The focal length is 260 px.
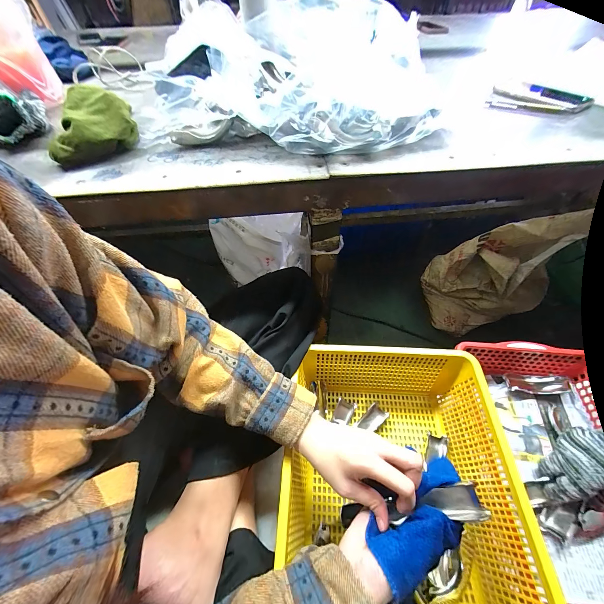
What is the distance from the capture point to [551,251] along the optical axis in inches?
35.14

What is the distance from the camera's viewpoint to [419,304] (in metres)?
1.409

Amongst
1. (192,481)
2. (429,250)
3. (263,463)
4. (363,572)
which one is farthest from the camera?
(429,250)

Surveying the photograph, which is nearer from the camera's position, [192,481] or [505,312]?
[192,481]

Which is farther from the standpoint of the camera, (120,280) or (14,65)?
(14,65)

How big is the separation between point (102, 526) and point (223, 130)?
0.494m

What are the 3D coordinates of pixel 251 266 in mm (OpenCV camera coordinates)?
(-186, -130, 955)

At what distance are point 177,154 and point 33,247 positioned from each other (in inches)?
11.38

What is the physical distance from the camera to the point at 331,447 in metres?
0.315

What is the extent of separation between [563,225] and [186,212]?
1.170m

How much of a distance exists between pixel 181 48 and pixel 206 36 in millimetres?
198

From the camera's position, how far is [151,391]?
27.3 centimetres

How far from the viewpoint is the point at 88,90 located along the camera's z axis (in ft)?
1.282

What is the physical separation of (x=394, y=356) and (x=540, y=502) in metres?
0.317

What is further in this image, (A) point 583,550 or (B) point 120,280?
(A) point 583,550

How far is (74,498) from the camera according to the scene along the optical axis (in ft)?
0.720

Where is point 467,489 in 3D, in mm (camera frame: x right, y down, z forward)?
(185, 209, 291)

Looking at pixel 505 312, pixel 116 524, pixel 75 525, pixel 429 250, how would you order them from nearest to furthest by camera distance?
pixel 75 525, pixel 116 524, pixel 505 312, pixel 429 250

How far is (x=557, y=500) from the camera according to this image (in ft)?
1.330

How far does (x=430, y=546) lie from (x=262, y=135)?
0.564 metres

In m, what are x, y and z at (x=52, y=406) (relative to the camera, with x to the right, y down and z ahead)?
(-0.201, 0.084, 0.210)

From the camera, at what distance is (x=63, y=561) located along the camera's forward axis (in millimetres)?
180

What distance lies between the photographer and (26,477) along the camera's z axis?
0.601 ft
